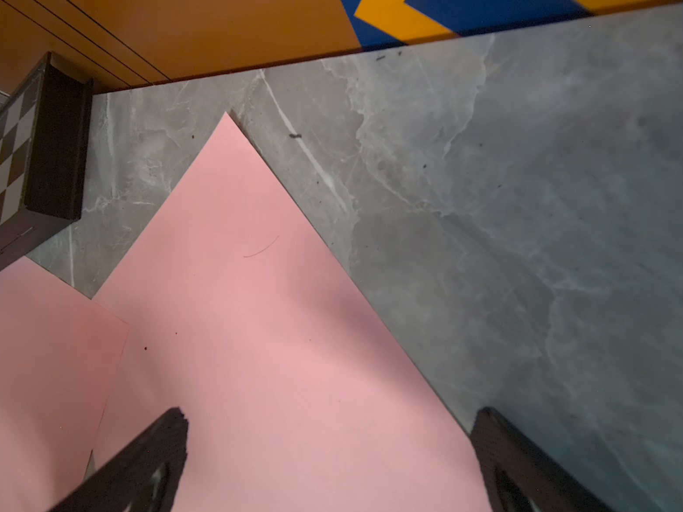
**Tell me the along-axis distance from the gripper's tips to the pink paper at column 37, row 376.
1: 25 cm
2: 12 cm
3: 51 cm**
2

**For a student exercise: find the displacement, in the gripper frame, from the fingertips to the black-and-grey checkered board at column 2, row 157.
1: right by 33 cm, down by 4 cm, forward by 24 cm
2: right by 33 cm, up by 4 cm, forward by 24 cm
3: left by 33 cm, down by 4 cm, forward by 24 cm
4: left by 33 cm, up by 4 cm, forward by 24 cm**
4

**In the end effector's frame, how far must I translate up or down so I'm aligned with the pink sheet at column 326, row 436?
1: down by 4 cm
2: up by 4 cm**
1

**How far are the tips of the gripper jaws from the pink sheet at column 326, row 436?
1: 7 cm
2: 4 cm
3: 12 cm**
2

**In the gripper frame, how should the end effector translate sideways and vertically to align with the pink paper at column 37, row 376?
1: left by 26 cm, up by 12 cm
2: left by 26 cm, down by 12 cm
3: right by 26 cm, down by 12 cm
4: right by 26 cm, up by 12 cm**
2

